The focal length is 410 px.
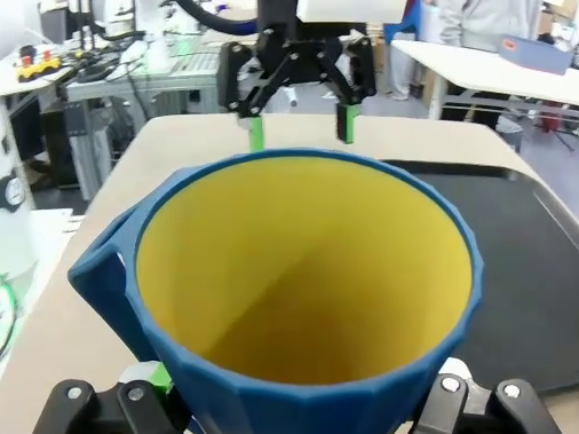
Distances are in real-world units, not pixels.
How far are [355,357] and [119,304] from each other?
0.279 feet

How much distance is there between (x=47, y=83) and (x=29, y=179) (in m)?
0.944

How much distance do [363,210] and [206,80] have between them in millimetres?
1460

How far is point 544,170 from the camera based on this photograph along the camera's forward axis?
99.37 inches

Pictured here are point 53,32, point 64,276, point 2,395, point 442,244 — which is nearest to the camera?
point 442,244

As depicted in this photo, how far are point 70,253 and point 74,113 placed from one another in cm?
140.4

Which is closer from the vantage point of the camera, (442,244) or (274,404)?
(274,404)

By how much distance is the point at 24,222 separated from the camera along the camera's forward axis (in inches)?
20.38

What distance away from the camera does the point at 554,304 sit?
32.1 centimetres

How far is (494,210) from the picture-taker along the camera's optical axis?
1.473ft

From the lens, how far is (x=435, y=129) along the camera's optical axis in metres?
0.652

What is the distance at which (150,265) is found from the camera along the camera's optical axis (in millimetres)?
94

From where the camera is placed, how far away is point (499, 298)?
0.330 m

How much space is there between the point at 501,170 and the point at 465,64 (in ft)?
2.801

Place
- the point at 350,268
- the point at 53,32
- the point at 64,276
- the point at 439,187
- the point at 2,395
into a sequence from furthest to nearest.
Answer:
1. the point at 53,32
2. the point at 439,187
3. the point at 64,276
4. the point at 2,395
5. the point at 350,268

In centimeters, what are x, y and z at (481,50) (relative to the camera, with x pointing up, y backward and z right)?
(67.8, -146.1, 77.1)

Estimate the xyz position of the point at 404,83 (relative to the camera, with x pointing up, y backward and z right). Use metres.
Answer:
(1.191, -3.443, 1.012)

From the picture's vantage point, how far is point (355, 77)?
1.269ft

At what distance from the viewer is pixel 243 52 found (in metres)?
0.327

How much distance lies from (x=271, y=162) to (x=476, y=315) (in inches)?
10.67

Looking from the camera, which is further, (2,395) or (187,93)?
(187,93)

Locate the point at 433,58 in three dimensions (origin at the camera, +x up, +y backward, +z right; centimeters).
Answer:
(51.5, -122.1, 46.2)

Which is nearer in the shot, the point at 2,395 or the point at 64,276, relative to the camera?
the point at 2,395
